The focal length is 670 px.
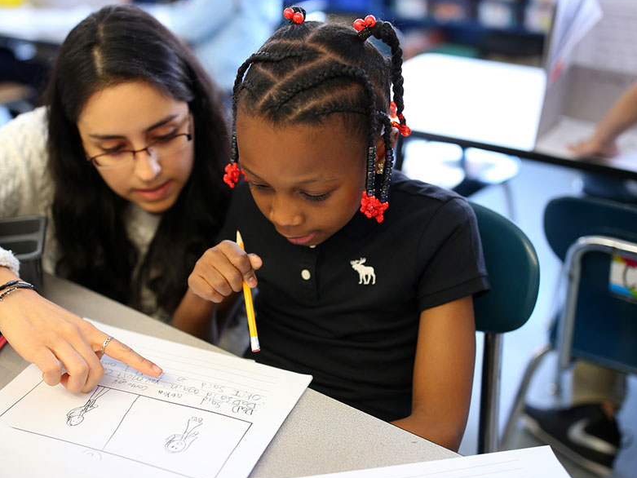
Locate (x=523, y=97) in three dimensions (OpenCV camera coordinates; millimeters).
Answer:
(621, -431, 2059)

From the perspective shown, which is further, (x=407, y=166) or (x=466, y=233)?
(x=407, y=166)

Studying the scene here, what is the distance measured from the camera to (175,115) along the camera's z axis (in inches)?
44.3

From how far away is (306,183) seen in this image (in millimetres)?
858

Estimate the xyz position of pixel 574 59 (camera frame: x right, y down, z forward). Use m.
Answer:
(0.69, -0.49, 1.84)

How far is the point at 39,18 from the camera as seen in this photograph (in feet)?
10.1

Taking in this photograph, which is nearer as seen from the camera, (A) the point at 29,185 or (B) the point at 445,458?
(B) the point at 445,458

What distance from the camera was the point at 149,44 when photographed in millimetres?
1125

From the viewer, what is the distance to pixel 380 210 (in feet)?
3.04

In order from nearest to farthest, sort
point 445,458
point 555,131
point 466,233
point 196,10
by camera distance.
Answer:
point 445,458 < point 466,233 < point 555,131 < point 196,10

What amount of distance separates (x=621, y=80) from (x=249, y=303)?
4.51 ft

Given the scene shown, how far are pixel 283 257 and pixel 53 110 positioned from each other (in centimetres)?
51

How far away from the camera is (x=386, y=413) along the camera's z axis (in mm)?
1046

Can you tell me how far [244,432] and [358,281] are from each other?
0.34 m

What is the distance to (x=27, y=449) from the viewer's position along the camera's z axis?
0.72 metres

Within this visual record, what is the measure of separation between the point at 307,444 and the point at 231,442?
0.28ft

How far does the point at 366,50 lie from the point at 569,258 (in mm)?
768

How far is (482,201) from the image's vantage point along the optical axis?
2922mm

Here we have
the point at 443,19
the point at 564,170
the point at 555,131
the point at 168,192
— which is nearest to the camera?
the point at 168,192

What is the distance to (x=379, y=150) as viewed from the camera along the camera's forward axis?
3.07ft

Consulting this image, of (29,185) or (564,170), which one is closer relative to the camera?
(29,185)

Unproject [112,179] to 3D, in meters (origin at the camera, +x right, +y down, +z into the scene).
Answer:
(-0.37, -0.11, 1.17)

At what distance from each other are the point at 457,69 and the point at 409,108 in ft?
1.60
